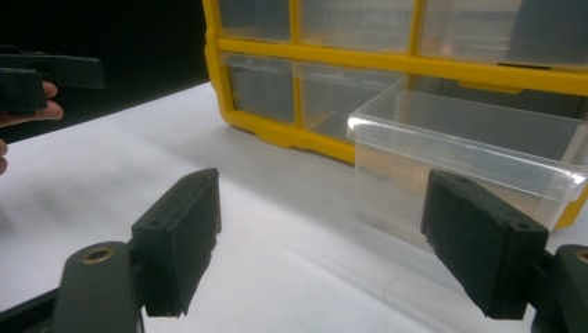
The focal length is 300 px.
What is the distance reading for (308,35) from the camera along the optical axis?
0.300 meters

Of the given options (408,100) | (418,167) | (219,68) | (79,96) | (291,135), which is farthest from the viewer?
(79,96)

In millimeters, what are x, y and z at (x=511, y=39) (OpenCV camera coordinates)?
(145, -84, 199)

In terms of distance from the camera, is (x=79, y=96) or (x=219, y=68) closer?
(x=219, y=68)

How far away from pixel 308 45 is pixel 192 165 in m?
0.187

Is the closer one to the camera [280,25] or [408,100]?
[408,100]

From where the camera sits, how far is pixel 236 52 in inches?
14.43

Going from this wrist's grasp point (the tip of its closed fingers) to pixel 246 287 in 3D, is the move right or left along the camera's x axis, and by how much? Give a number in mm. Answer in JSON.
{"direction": "left", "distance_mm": 41}

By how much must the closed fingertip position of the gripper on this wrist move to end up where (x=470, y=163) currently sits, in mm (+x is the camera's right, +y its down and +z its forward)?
(77, -8, 33)

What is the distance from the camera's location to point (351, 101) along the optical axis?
304 millimetres

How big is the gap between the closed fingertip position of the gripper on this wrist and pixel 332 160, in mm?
234

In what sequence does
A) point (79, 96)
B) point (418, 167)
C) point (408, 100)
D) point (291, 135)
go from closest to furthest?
1. point (418, 167)
2. point (408, 100)
3. point (291, 135)
4. point (79, 96)

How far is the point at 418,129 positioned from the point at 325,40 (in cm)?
16.9

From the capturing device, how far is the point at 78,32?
454mm

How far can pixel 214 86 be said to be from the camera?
1.367ft

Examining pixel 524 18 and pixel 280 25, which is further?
pixel 280 25

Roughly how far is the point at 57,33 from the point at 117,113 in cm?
13.3

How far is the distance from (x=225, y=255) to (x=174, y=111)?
342mm

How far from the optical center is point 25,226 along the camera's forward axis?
10.82 inches

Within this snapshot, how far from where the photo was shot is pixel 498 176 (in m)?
0.140

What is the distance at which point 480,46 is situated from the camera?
0.695ft

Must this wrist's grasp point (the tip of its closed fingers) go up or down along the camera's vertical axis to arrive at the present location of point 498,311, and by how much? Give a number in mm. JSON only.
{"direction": "down", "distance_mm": 26}

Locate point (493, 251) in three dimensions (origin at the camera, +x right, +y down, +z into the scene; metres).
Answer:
(0.043, 0.019, 0.065)

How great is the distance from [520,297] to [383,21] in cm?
24.0

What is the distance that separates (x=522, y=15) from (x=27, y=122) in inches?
23.17

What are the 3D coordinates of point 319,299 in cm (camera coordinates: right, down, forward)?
(1.7, 8.7, 19.7)

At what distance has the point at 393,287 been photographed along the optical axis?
0.201m
